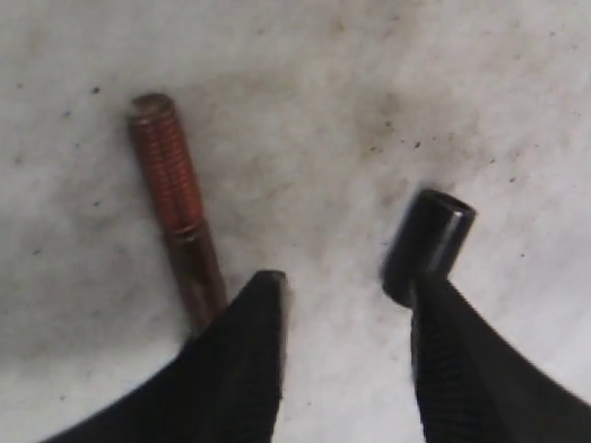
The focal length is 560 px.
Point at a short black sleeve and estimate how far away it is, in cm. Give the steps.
Location: (429, 241)
Opposite edges: (398, 303), (450, 196)
Size in pixels = sqrt((450 - 398)^2 + (303 - 196)^2) = 119 px
Real size ≈ 3.6 cm
Distance = focal length * real size / size in pixels = 560 * 3.6 / 119 = 16.9 cm
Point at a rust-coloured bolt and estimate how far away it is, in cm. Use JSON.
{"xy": [170, 189], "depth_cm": 11.1}
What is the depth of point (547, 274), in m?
0.248
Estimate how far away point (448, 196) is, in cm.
17.3
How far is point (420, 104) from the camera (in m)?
0.156
